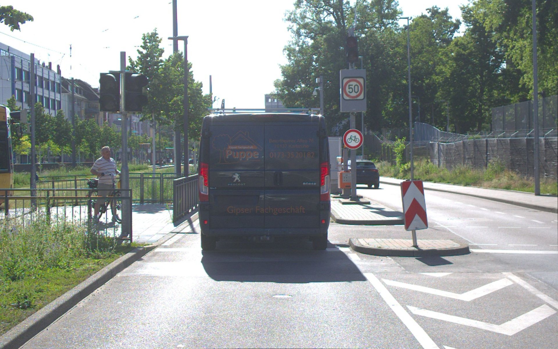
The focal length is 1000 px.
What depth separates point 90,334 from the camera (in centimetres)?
851

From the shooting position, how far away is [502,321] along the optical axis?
9184 millimetres

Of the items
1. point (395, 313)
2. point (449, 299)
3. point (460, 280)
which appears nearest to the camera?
point (395, 313)

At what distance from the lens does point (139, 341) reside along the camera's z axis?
320 inches

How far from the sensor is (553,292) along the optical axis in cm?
1130

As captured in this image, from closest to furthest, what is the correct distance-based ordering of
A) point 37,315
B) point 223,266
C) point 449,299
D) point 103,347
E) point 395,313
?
point 103,347 → point 37,315 → point 395,313 → point 449,299 → point 223,266

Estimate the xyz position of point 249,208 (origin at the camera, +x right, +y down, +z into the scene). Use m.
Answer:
(-0.40, 0.54, 14.62)

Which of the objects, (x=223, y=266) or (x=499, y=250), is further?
(x=499, y=250)

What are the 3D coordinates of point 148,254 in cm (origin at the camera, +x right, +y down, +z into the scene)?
(-191, 122, 1479)

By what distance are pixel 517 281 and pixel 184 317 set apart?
4.66 m

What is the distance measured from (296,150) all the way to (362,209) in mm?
11314

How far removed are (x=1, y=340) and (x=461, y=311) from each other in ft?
14.7

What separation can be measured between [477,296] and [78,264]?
5.16 metres

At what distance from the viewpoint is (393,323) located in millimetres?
9097

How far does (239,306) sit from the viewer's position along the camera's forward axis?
33.1 feet

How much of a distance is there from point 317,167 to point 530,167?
30847 millimetres

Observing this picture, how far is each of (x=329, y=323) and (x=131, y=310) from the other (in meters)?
2.03

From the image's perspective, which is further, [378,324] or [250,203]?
[250,203]

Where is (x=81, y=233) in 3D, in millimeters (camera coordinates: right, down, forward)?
(-3054, 970, 15530)

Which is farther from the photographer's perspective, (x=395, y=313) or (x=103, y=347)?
(x=395, y=313)

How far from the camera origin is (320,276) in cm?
1265

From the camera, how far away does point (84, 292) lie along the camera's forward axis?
10.2 meters

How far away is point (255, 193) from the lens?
1463 centimetres
